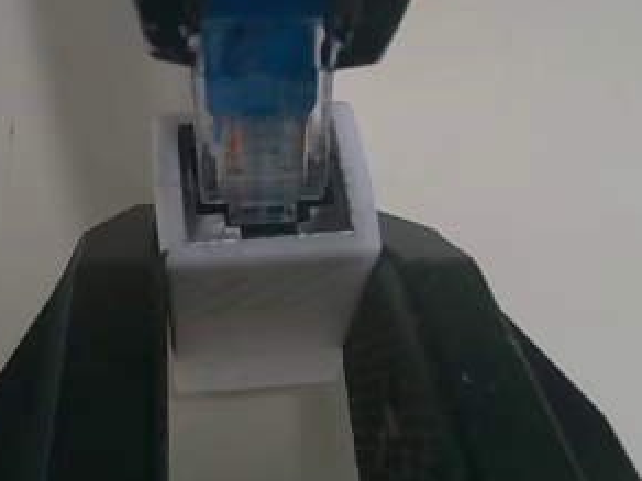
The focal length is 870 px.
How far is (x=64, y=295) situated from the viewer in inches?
2.79

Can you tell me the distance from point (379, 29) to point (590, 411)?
3.3 centimetres

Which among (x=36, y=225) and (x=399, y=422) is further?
(x=36, y=225)

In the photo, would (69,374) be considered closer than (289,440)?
Yes

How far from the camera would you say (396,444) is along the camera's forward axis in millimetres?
76

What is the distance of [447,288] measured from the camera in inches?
3.04

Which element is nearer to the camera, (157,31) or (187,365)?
(157,31)

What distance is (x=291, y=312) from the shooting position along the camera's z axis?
0.285 feet

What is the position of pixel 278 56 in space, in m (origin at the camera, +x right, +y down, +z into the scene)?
(-0.003, -0.015, 0.069)

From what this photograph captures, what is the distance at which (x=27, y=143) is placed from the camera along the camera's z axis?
0.382 ft

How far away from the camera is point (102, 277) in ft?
0.24

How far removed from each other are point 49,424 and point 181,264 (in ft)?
0.07

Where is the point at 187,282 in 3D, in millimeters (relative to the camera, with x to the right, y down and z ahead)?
(-12, 4, 80)

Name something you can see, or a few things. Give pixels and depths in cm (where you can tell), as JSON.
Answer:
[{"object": "white coupler", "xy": [262, 295], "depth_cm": 8.4}, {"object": "clear plug", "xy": [253, 117]}]

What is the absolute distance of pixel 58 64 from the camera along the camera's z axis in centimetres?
12.0

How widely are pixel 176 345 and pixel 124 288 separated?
20mm

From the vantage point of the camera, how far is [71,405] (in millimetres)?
64

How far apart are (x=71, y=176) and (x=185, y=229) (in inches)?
1.71
